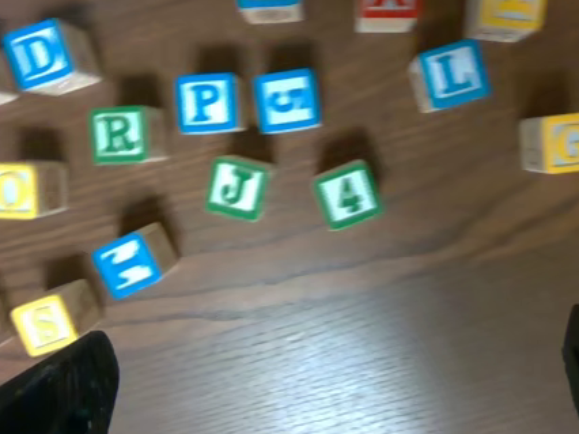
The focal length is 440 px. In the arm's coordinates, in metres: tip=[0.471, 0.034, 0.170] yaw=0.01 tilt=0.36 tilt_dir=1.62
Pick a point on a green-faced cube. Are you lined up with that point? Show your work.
Green-faced cube: pixel (347, 192)
Where the gripper would land: (332, 233)
Gap right in the picture ≈ 0.008 m
Gap up in the picture ≈ 0.027 m
Picture right, in the arm's axes = (cos(yaw), sin(yaw)) = (cos(0.01), sin(0.01)) = (1.000, 0.010)
Picture up, in the arm's axes = (-sin(yaw), cos(yaw)) = (-0.010, 1.000)
Move = gap right × picture right + gap up × picture up = 0.008 × (1.000, 0.010) + 0.027 × (-0.010, 1.000) = (0.008, 0.027) m
Goal = tip + move = (0.471, 0.034) + (0.008, 0.027) = (0.479, 0.061) m
Distance to move = √(0.008² + 0.027²) = 0.028 m
Lined up (within 0.02 m)? 0.028 ≥ 0.02, so no
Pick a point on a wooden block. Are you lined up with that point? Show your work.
Wooden block: pixel (53, 319)
Where the gripper would land: (332, 233)
Gap right in the picture ≈ -0.158 m
Gap up in the picture ≈ -0.046 m
Picture right, in the arm's axes = (cos(yaw), sin(yaw)) = (cos(0.01), sin(0.01)) = (1.000, 0.010)
Picture up, in the arm's axes = (-sin(yaw), cos(yaw)) = (-0.010, 1.000)
Move = gap right × picture right + gap up × picture up = -0.158 × (1.000, 0.010) + (-0.046) × (-0.010, 1.000) = (-0.158, -0.048) m
Goal = tip + move = (0.471, 0.034) + (-0.158, -0.048) = (0.313, -0.014) m
Distance to move = √((-0.158)² + (-0.048)²) = 0.165 m
Lined up (within 0.02 m)? 0.165 ≥ 0.02, so no
